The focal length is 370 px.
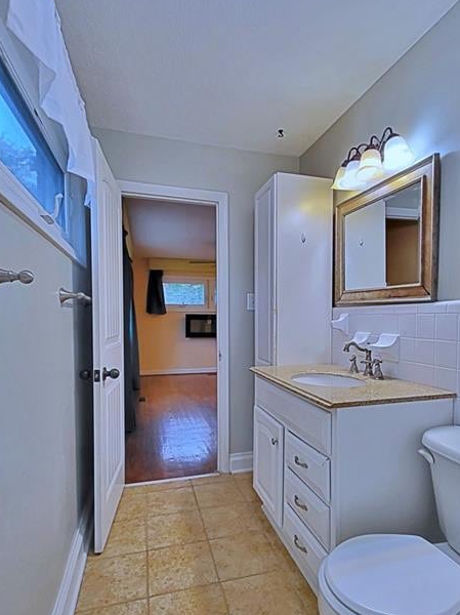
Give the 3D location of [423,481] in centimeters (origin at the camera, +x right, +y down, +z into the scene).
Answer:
(74, 67, 133)

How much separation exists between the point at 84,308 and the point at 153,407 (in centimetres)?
297

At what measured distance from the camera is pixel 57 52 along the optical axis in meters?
1.18

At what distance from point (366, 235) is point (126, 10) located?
4.90 feet

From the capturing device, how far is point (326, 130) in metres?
2.46

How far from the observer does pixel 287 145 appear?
2706 millimetres

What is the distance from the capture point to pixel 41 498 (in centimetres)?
117

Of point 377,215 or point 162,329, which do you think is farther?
point 162,329

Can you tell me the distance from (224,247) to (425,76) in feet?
5.00

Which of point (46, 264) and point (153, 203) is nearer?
point (46, 264)

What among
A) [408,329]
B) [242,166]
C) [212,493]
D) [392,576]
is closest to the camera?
[392,576]

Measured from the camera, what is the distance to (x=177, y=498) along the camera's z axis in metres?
2.28

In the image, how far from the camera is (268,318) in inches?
94.4

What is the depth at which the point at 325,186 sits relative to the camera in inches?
93.6

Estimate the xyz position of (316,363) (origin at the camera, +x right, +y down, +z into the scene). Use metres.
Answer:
(0.56, 0.36, 2.33)

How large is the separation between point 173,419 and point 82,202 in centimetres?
274

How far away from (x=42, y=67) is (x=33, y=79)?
28cm

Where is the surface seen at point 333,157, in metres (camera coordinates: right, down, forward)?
(0.67, -0.96, 2.40)

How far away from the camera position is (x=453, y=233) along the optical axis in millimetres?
1464

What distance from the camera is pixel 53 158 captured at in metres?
1.68

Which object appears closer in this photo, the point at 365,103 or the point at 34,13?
the point at 34,13

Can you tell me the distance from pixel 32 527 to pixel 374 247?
6.22ft

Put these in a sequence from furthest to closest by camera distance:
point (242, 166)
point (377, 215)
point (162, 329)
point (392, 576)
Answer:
point (162, 329) → point (242, 166) → point (377, 215) → point (392, 576)
